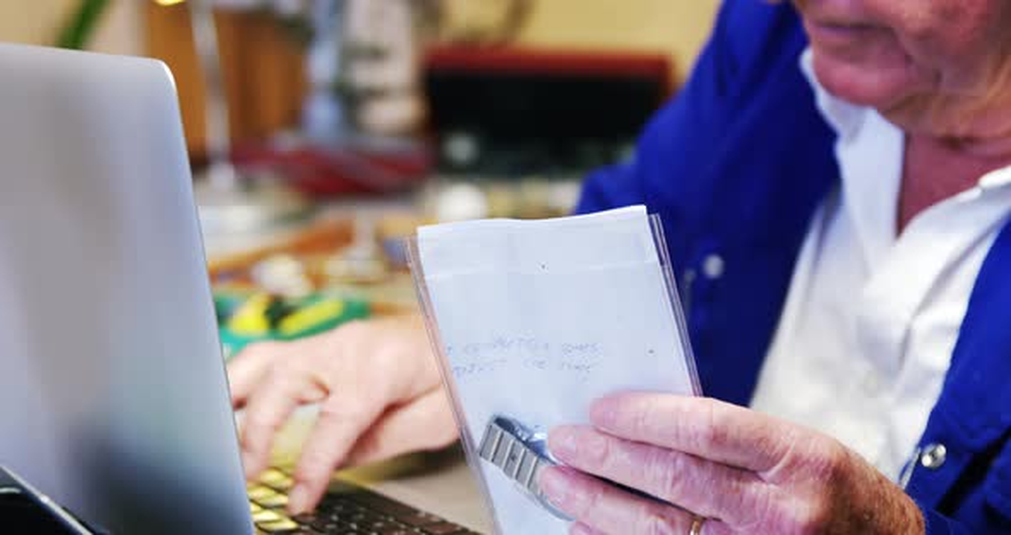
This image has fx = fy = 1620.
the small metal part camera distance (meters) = 0.593
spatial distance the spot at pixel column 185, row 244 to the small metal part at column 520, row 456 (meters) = 0.143
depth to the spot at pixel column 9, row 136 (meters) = 0.545
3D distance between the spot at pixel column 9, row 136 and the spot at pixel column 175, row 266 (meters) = 0.072
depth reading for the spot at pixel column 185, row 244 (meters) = 0.574
